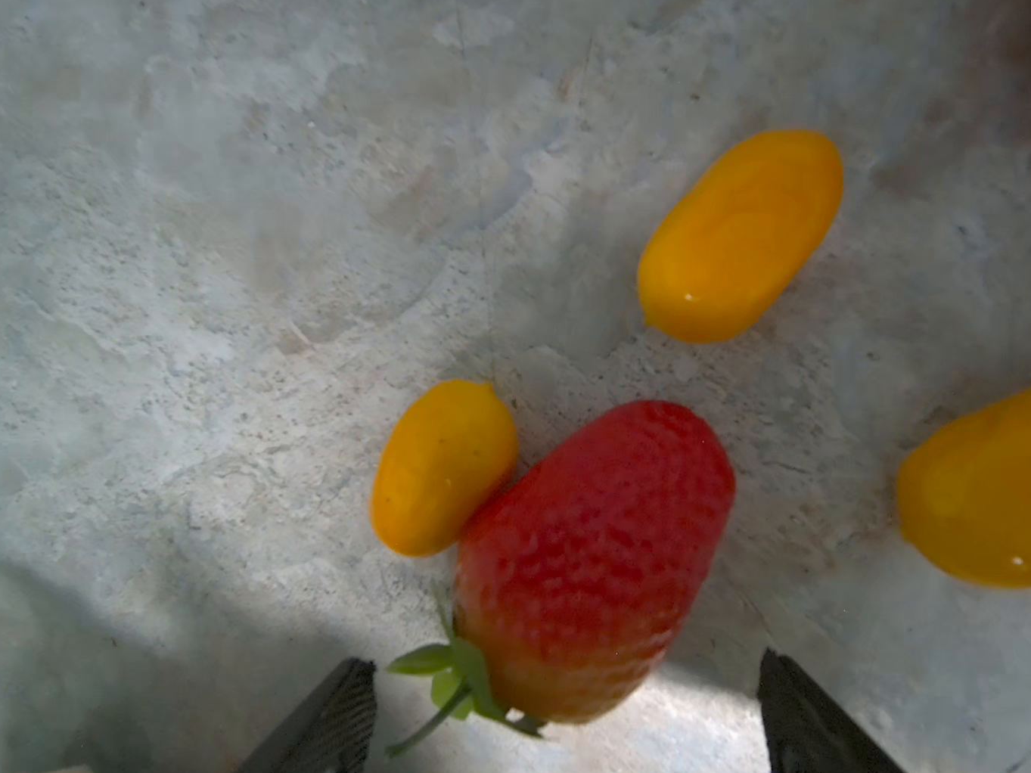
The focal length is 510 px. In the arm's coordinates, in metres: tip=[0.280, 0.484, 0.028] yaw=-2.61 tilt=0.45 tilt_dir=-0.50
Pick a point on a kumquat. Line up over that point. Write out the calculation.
Kumquat: at (445, 467)
Going straight down, the gripper lands at: (556, 687)
Error right in the picture ≈ -0.021 m
Error up in the picture ≈ 0.038 m
Picture right, in the arm's axes = (cos(yaw), sin(yaw)) = (cos(-2.61), sin(-2.61)) = (-0.862, -0.507)
Picture up, in the arm's axes = (-sin(yaw), cos(yaw)) = (0.507, -0.862)
Move = error right * picture right + error up * picture up = -0.021 * (-0.862, -0.507) + 0.038 * (0.507, -0.862) = (0.037, -0.022) m
Target = tip + move = (0.280, 0.484) + (0.037, -0.022) = (0.317, 0.462) m
Distance to move = sqrt(0.037^2 + (-0.022)^2) = 0.043 m
Lined up before moving (within 0.02 m)? 0.043 >= 0.02, so no
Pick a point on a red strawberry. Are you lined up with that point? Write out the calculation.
Red strawberry: at (589, 561)
Going straight down, the gripper lands at: (556, 687)
Error right in the picture ≈ 0.008 m
Error up in the picture ≈ 0.027 m
Picture right, in the arm's axes = (cos(yaw), sin(yaw)) = (cos(-2.61), sin(-2.61)) = (-0.862, -0.507)
Picture up, in the arm's axes = (-sin(yaw), cos(yaw)) = (0.507, -0.862)
Move = error right * picture right + error up * picture up = 0.008 * (-0.862, -0.507) + 0.027 * (0.507, -0.862) = (0.007, -0.027) m
Target = tip + move = (0.280, 0.484) + (0.007, -0.027) = (0.287, 0.457) m
Distance to move = sqrt(0.007^2 + (-0.027)^2) = 0.028 m
Lined up (within 0.02 m)? 0.028 >= 0.02, so no
